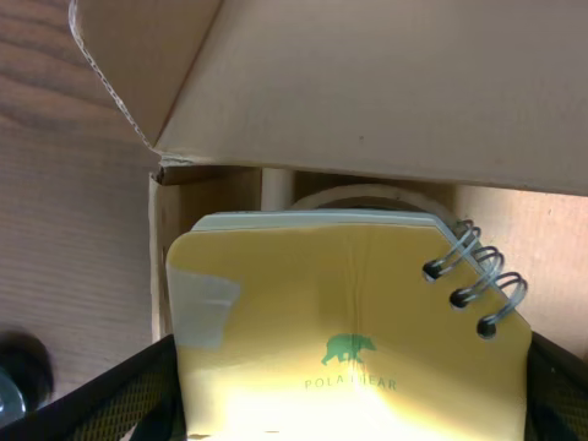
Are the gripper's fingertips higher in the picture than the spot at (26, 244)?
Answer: No.
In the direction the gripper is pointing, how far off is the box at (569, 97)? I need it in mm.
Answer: Roughly 55 mm.
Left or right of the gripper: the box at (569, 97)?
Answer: Right.
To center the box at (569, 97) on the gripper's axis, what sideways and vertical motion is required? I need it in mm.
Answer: 66 mm right, 55 mm up.
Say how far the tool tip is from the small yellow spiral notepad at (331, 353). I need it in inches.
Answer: Roughly 0.3 in.
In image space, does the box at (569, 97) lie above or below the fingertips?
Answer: Above.
